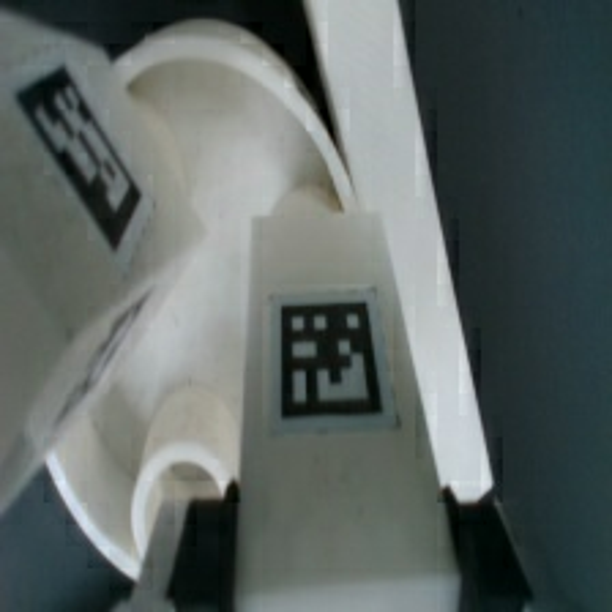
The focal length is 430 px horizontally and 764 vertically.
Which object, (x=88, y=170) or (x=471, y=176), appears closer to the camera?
(x=88, y=170)

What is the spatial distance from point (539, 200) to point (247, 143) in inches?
4.26

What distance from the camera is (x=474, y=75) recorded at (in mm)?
148

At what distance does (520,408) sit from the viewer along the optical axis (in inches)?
7.13

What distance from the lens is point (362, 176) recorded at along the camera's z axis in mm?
120

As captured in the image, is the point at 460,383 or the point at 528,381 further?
the point at 528,381

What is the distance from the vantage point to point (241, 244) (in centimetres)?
14.2

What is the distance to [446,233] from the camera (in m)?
0.160

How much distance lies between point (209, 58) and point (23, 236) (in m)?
0.062

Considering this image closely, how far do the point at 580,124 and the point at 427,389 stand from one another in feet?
0.267

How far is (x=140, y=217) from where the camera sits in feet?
0.306

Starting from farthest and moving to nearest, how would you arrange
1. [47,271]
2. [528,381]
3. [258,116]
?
1. [528,381]
2. [258,116]
3. [47,271]

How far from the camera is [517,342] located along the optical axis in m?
0.174

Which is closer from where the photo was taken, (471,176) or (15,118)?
(15,118)

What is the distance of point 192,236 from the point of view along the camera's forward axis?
0.116 m

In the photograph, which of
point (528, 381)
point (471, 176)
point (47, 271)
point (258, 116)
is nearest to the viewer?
point (47, 271)

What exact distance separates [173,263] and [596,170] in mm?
153

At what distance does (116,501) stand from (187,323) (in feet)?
0.136

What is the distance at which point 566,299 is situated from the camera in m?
0.172

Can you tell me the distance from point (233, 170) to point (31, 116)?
0.069 m

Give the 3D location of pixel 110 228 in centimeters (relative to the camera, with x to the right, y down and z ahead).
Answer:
(-3.7, -0.8, 8.1)

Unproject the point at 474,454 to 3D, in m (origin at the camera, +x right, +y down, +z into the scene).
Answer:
(0.055, 0.029, 0.146)

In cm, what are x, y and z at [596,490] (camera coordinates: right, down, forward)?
(13.0, 4.8, 19.6)
